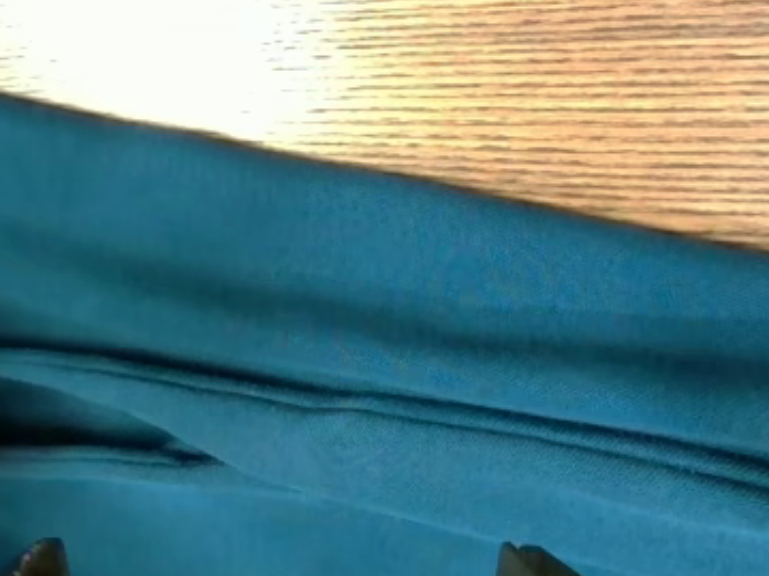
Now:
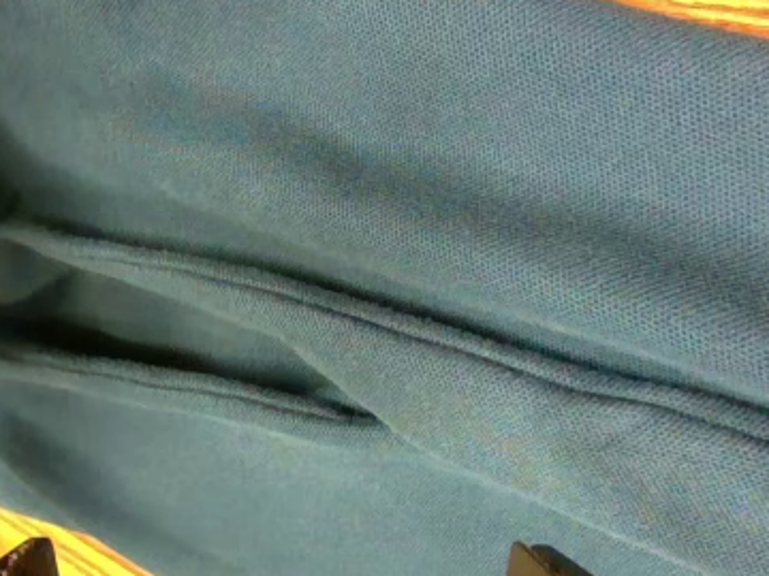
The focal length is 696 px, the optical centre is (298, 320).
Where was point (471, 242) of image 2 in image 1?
[232, 317]
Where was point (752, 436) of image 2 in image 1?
[418, 419]
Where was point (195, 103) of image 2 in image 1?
[41, 244]
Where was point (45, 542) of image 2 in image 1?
on the gripper
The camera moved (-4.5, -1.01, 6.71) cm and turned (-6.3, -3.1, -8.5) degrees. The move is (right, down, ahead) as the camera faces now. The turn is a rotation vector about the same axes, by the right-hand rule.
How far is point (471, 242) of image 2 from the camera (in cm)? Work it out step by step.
Match in image 1: (232, 317)
Lens distortion: small
With the camera's turn undone = (232, 317) rotated by (6.3, 3.1, 8.5) degrees = (276, 234)
Shift in x = 276 − 471 = -195 px
Pixels from centre = 276 − 298 = -22 px
Depth = (focal length × move right − pixels from centre × move ahead) / shift = (696 × (-4.5) − (-22) × 6.71) / (-195) = (-3132 − (-147.62)) / (-195) = -2984.38 / (-195) = 15.3 cm
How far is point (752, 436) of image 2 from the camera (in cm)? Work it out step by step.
Match in image 1: (418, 419)
Lens distortion: small
With the camera's turn undone = (418, 419) rotated by (6.3, 3.1, 8.5) degrees = (445, 362)
Shift in x = 445 − 752 = -307 px
Pixels from centre = 445 − 298 = 147 px
Depth = (focal length × move right − pixels from centre × move ahead) / shift = (696 × (-4.5) − 147 × 6.71) / (-307) = (-3132 − 986.37) / (-307) = -4118.37 / (-307) = 13.4 cm
